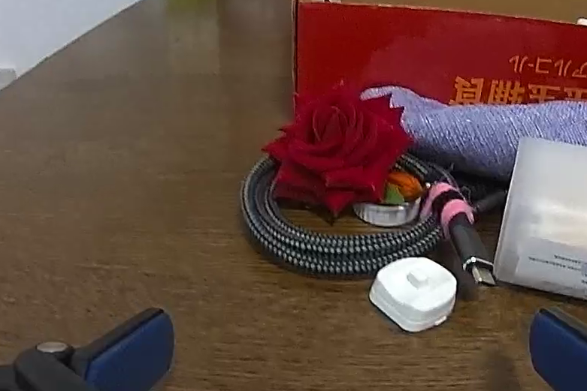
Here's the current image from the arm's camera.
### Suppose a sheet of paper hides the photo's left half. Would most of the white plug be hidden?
no

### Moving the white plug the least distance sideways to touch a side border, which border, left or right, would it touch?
right

